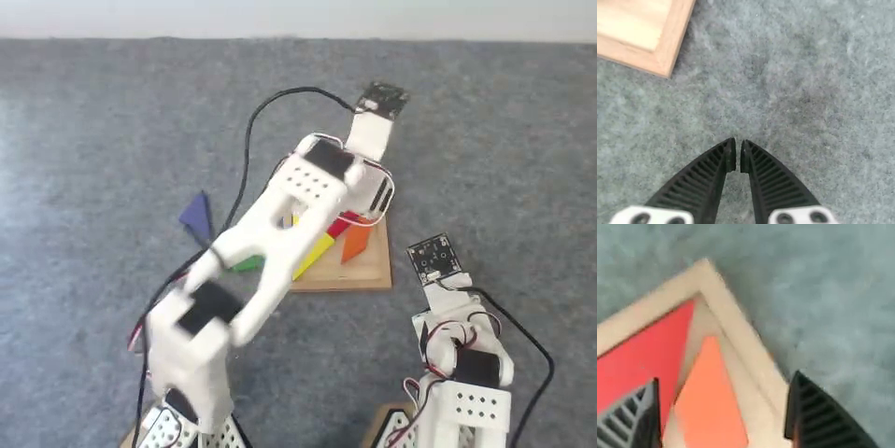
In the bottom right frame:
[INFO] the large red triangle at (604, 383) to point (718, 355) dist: 42 mm
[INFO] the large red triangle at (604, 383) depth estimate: 160 mm
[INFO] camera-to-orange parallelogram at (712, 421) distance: 170 mm
